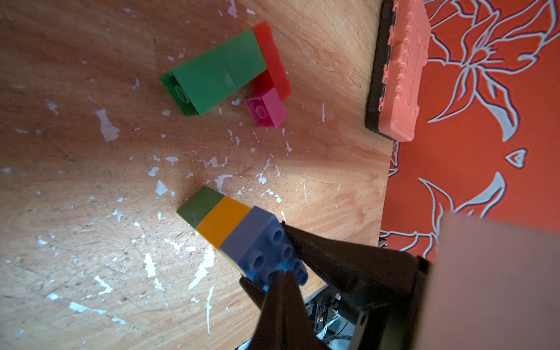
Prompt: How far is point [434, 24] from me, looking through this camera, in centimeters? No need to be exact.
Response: 58

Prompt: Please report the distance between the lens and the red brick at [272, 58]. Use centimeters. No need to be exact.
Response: 18

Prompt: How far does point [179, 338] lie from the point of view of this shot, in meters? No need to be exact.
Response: 0.18

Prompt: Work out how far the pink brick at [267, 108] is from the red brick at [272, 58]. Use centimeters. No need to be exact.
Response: 4

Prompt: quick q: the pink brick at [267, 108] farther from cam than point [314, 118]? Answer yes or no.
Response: No

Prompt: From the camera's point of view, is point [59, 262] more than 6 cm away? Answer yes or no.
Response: Yes

